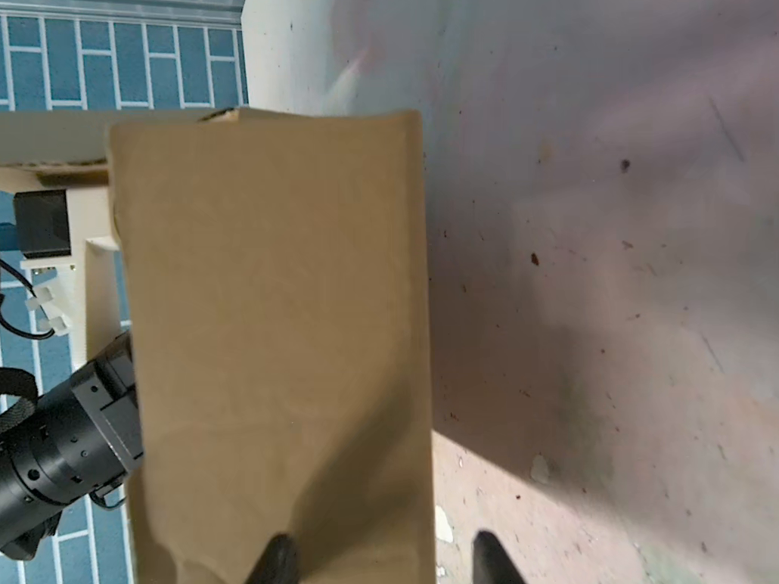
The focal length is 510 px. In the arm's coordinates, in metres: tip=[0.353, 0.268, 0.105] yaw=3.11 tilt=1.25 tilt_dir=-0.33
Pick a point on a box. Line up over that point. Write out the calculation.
Box: pixel (274, 467)
Going straight down, the gripper lands at: (716, 464)
Offset right in the image ≈ -0.019 m
Offset up in the image ≈ 0.009 m
Image right, in the arm's axes = (cos(yaw), sin(yaw)) = (cos(3.11), sin(3.11)) = (-1.000, 0.032)
Image up, in the arm's axes = (-sin(yaw), cos(yaw)) = (-0.032, -1.000)
Move = offset right · image right + offset up · image up = -0.019 · (-1.000, 0.032) + 0.009 · (-0.032, -1.000) = (0.019, -0.010) m
Target = tip + move = (0.353, 0.268) + (0.019, -0.010) = (0.372, 0.258) m
Length of the move = √(0.019² + (-0.010)²) = 0.021 m
Already lined up (within 0.02 m)? 0.021 ≥ 0.02, so no
